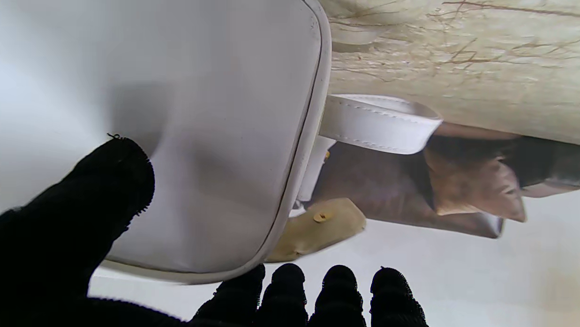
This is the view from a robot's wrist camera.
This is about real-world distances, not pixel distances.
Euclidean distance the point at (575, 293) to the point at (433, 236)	32.6 cm
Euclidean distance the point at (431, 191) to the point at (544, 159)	23.8 cm
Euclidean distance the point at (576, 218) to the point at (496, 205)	17.0 cm
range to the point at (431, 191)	52.2 cm
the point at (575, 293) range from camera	52.7 cm
